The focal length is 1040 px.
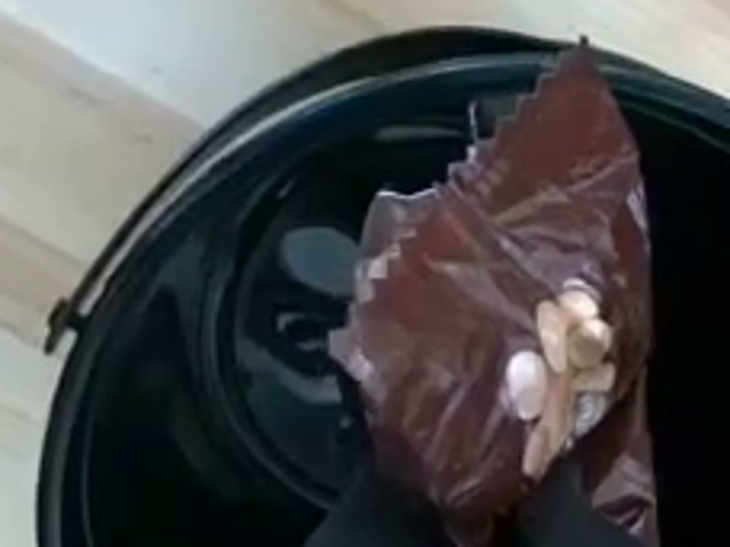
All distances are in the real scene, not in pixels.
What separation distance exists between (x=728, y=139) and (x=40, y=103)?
0.543 ft

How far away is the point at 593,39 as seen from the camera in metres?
0.26

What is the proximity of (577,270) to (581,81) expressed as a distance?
1.8 centimetres

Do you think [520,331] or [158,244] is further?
[158,244]

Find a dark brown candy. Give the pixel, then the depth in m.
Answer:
[504, 315], 0.092 m

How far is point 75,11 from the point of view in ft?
0.82

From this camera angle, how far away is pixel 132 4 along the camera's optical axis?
0.826 feet

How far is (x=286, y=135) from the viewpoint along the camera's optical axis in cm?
14.9

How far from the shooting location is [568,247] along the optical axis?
0.09m

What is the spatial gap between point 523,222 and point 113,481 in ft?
0.34

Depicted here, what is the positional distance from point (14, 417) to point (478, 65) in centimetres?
17.6

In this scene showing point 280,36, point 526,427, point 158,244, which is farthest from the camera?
point 280,36

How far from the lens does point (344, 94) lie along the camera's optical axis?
0.490ft

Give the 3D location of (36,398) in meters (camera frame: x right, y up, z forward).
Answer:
(-0.085, -0.033, 0.272)

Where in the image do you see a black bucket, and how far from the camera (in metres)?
(107, 375), 0.157 metres

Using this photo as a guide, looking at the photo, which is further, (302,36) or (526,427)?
(302,36)

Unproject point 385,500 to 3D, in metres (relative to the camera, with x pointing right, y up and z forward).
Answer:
(0.002, -0.020, 0.092)

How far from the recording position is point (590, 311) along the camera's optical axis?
0.09 m

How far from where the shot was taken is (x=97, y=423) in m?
0.16
